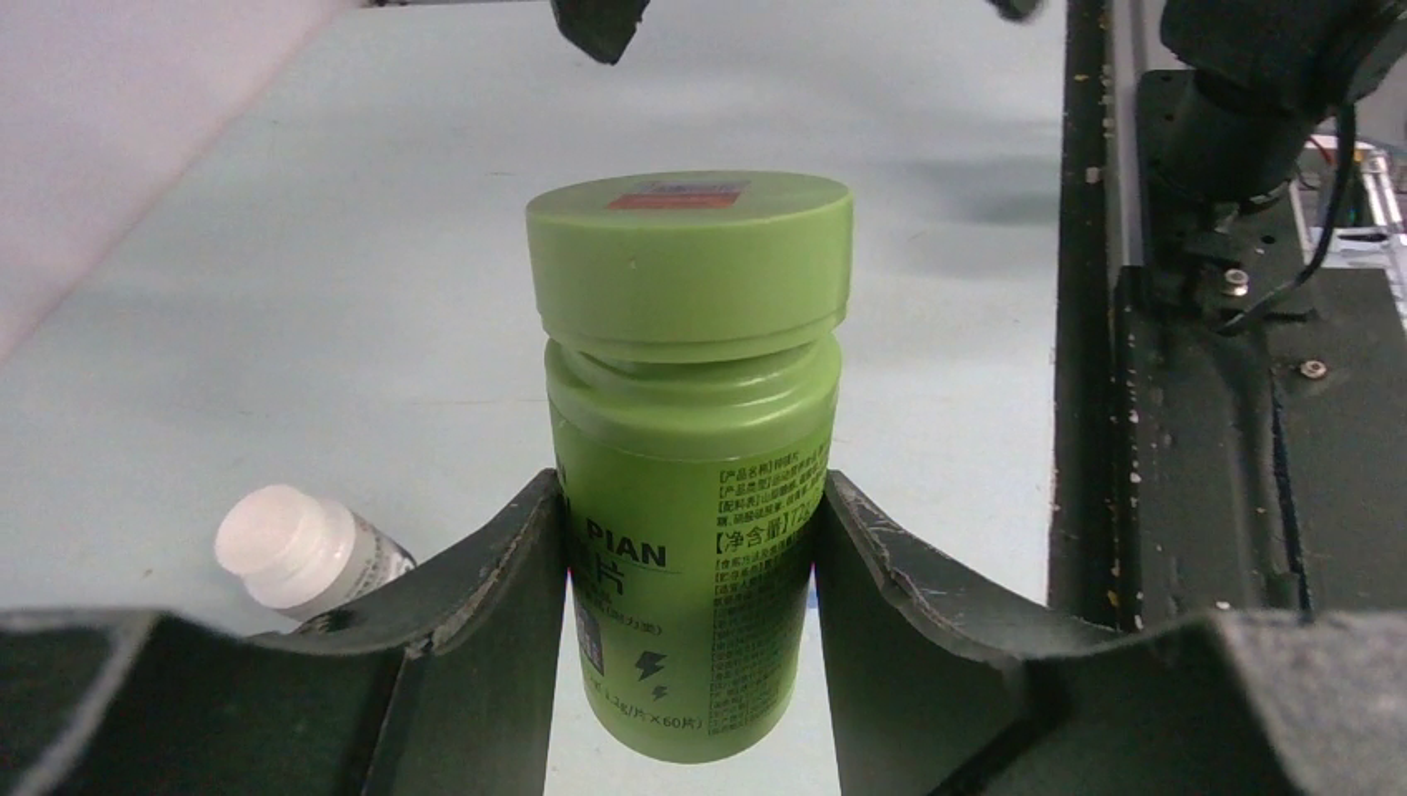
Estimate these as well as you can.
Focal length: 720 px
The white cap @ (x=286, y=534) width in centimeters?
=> Approx. 5.0 centimeters.
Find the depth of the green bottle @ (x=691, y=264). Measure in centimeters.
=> Approx. 9.1 centimeters.
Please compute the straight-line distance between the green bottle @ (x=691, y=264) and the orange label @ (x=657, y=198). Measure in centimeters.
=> Approx. 2.2 centimeters.
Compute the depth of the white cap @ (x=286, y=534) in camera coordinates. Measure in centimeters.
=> Approx. 28.4 centimeters.
